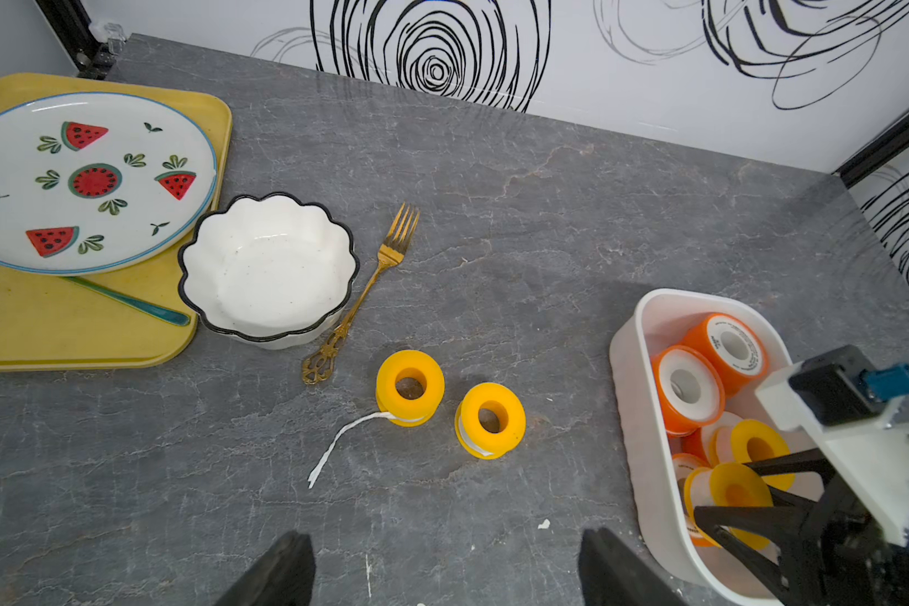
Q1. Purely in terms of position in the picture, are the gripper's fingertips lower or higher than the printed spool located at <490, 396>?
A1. lower

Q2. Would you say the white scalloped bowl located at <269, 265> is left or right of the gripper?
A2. left

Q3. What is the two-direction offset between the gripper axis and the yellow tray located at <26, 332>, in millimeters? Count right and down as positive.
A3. (-330, 42)

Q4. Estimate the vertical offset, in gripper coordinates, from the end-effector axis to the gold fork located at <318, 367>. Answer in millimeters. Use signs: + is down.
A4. 83

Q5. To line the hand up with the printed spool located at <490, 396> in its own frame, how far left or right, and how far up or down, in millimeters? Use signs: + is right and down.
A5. (40, 104)

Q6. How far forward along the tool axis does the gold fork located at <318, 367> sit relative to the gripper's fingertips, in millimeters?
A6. 216

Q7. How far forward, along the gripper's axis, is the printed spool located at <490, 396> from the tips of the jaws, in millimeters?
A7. 203

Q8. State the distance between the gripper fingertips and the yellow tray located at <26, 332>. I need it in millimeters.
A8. 388

